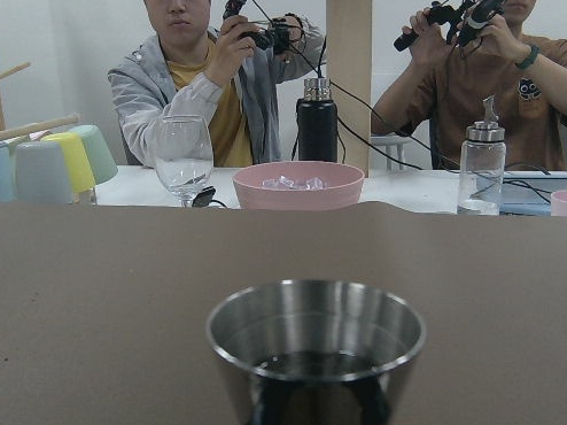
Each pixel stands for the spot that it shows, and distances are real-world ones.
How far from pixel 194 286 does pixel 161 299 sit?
0.03 m

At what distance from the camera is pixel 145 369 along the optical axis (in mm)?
302

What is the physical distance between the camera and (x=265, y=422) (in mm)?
104

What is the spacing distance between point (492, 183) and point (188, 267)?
1.612 ft

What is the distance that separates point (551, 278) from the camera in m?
0.41

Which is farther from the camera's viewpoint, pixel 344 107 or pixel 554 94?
pixel 554 94

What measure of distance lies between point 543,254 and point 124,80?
1204mm

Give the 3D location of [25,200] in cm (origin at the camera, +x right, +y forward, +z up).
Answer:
(-34.9, 72.3, 1.6)

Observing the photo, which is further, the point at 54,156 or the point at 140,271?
the point at 54,156

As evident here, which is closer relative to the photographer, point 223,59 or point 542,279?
point 542,279

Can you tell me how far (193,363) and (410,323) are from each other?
8.34 inches

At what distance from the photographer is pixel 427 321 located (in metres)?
0.35

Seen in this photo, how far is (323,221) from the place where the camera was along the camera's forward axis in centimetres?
54.6

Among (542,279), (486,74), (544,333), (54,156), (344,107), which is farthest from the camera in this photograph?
(486,74)

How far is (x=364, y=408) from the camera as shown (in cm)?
10.1

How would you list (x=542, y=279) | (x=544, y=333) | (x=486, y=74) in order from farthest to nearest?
(x=486, y=74), (x=542, y=279), (x=544, y=333)

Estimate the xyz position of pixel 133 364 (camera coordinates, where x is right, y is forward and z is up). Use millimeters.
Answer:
(-85, 306, -87)

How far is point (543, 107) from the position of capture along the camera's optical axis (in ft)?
4.62

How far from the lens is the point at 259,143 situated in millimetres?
1463

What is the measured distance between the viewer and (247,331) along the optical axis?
132 mm

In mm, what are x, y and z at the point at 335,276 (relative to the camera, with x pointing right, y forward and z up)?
(41, 417, -50)

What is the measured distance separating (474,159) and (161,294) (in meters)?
0.52

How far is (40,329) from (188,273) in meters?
0.12
